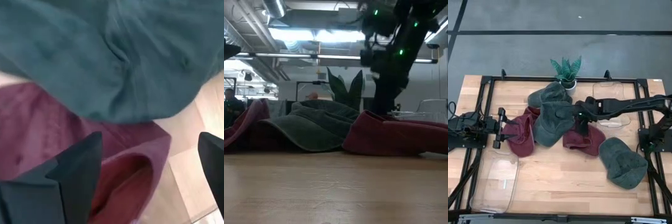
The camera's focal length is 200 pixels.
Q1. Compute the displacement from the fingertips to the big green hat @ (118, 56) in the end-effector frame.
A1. left by 2.0 cm, up by 4.0 cm, forward by 6.5 cm

